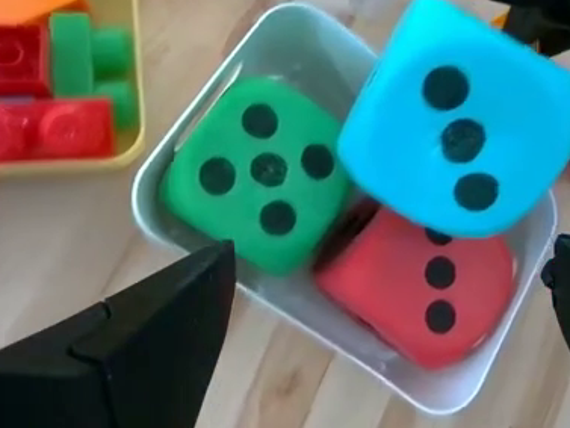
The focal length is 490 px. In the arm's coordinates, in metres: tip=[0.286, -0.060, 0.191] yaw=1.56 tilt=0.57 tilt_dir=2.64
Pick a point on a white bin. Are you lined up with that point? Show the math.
White bin: at (458, 384)
Going straight down, the gripper lands at: (291, 250)
Offset right in the image ≈ 0.089 m
Offset up in the image ≈ -0.069 m
Image right, in the arm's axes = (cos(yaw), sin(yaw)) = (cos(1.56), sin(1.56)) = (0.011, 1.000)
Image up, in the arm's axes = (-sin(yaw), cos(yaw)) = (-1.000, 0.011)
Move = offset right × image right + offset up × image up = 0.089 × (0.011, 1.000) + (-0.069) × (-1.000, 0.011) = (0.070, 0.088) m
Target = tip + move = (0.286, -0.060) + (0.070, 0.088) = (0.356, 0.028) m
Distance to move = √(0.070² + 0.088²) = 0.112 m
Lined up (within 0.02 m)? 0.112 ≥ 0.02, so no
